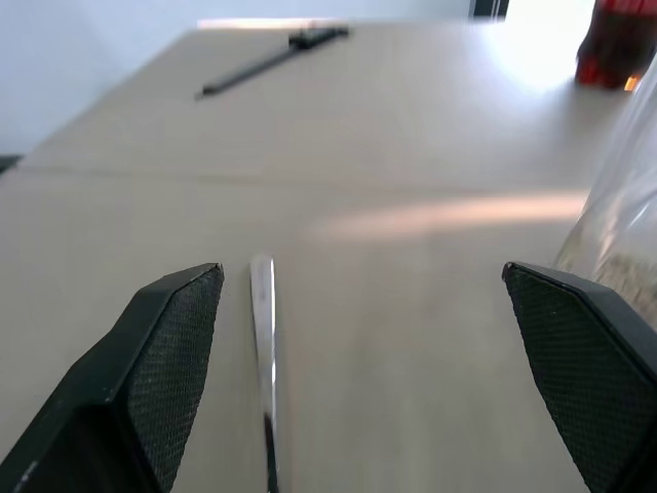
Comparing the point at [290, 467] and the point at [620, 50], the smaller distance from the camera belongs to the point at [290, 467].
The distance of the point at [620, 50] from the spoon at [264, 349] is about 378 mm.
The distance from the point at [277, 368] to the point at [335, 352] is 26 mm.
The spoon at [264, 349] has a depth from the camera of 181 mm.
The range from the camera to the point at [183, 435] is 72 mm.
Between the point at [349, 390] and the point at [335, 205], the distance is 125 mm.
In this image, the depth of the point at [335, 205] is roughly 257 mm.
